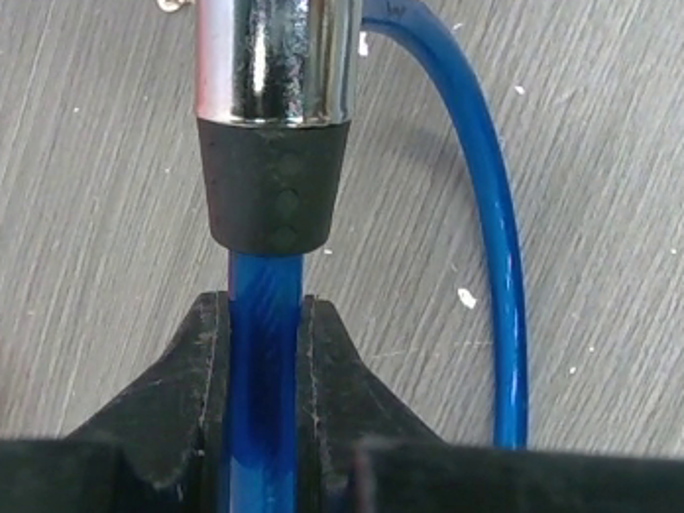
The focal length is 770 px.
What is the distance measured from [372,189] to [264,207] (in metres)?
0.191

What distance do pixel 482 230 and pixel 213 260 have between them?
0.114 meters

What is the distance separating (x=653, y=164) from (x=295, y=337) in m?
0.196

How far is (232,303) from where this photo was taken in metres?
0.127

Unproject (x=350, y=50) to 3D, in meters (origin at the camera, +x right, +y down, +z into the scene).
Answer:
(0.001, -0.030, 0.112)

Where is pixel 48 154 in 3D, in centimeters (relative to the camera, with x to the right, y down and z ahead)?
(-13.4, -4.6, 33.8)

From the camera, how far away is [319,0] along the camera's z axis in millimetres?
104

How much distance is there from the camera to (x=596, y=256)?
0.937 ft

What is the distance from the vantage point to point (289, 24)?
104 mm

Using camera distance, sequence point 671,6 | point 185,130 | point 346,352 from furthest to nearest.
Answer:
point 185,130 → point 671,6 → point 346,352

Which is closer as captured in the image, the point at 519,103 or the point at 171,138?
the point at 519,103

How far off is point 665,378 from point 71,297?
0.244 meters

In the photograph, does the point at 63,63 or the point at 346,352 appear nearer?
the point at 346,352

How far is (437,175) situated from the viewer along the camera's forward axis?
0.297m

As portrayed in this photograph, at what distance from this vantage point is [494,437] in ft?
0.975

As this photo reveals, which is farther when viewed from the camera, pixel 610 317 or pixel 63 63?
pixel 63 63

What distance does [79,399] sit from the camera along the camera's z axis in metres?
0.344

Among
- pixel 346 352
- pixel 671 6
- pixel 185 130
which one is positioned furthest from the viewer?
pixel 185 130

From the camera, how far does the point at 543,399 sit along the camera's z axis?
0.295m

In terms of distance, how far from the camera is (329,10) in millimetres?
106

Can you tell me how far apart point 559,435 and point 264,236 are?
8.29 inches

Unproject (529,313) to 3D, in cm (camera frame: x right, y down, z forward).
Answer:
(6.9, 2.1, 29.3)

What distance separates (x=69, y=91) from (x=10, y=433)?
0.537 ft
